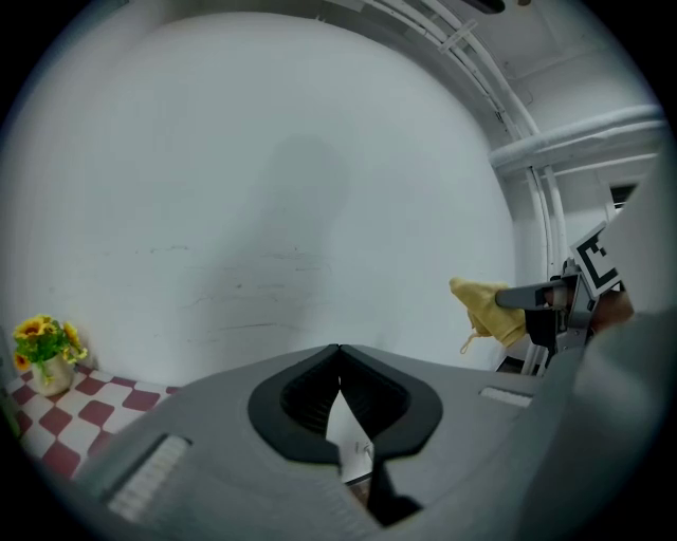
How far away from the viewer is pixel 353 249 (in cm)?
38.5

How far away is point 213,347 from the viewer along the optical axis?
259 millimetres

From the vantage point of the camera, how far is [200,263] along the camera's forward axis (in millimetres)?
257

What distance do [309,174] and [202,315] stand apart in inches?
15.20

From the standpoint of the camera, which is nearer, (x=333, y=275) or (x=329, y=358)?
(x=329, y=358)

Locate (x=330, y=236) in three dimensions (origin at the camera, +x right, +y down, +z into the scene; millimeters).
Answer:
(-20, -76, 362)

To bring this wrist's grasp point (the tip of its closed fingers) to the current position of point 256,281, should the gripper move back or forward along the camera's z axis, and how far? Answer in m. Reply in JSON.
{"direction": "forward", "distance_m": 0.191}

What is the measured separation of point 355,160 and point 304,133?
156 millimetres

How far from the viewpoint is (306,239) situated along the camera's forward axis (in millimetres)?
341

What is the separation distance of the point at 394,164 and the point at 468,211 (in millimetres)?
496

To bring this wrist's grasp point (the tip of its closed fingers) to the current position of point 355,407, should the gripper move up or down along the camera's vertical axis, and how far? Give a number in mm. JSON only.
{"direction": "down", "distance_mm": 38}

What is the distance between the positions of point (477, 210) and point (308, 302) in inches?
38.65

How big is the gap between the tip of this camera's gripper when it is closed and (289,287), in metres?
0.244

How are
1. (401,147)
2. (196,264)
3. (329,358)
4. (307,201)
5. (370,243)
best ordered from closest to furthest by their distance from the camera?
(329,358) < (196,264) < (307,201) < (370,243) < (401,147)

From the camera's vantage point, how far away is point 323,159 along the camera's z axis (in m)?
0.355

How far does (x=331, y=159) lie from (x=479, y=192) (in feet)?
3.132

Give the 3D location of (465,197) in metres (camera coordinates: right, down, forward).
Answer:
(0.633, -0.360, 0.635)

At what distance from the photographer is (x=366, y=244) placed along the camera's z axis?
39.8 cm

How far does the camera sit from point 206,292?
0.261 m

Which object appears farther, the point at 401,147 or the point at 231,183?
the point at 401,147

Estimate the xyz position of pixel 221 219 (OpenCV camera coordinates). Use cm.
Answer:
(-23.8, -10.1, 27.3)

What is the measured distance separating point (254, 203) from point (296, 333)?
29.4 cm

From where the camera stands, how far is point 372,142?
0.415 m

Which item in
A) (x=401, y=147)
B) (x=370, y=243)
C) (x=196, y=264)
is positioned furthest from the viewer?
(x=401, y=147)

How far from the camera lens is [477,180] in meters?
0.729

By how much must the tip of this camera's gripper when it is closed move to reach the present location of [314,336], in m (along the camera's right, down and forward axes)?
(-0.064, 0.101, 0.234)

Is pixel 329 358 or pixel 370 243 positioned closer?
pixel 329 358
